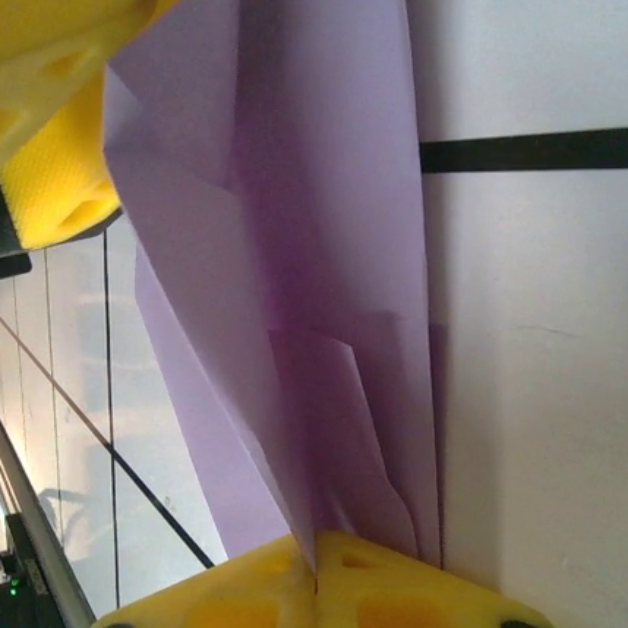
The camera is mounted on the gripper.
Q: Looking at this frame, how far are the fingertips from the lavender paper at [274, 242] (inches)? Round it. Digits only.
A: 2
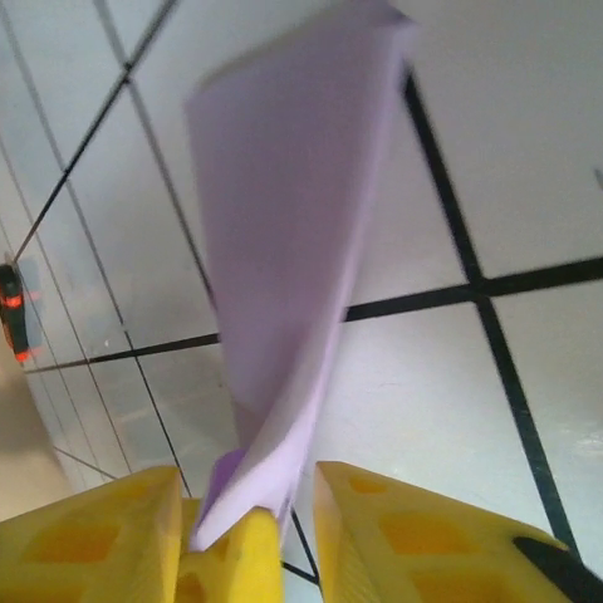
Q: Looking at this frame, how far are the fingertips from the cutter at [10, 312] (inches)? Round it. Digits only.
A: 17
